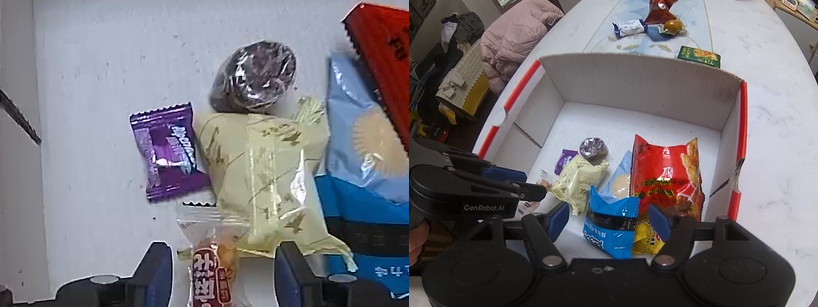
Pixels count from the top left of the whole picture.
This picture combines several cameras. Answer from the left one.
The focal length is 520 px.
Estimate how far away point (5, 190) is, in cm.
16.0
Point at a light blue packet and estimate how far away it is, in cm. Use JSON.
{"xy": [367, 142], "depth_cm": 23.9}
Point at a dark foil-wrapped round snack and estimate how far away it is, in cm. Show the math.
Pixel: (256, 76)
Edges: (252, 43), (252, 113)
Apparent size = 113 - 43 = 70 px
Physical size ~ 3.1 cm
Depth = focal length * physical size / apparent size = 520 * 3.1 / 70 = 23.0 cm
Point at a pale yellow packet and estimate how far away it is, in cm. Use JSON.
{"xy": [269, 182], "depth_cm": 19.8}
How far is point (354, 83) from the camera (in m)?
0.250
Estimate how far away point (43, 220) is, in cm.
22.4
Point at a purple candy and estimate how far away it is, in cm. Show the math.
Pixel: (163, 147)
Edges: (160, 109), (180, 198)
Apparent size = sqrt((180 - 160)**2 + (198 - 109)**2) = 91 px
Physical size ~ 4.2 cm
Depth = focal length * physical size / apparent size = 520 * 4.2 / 91 = 24.0 cm
